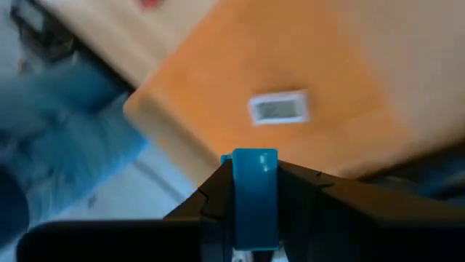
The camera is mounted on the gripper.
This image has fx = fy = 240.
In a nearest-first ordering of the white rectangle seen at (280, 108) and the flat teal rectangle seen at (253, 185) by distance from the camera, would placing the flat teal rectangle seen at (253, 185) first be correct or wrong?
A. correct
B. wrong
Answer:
A
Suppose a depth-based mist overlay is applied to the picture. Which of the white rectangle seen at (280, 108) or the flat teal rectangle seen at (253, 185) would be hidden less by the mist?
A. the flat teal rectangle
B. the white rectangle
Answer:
A
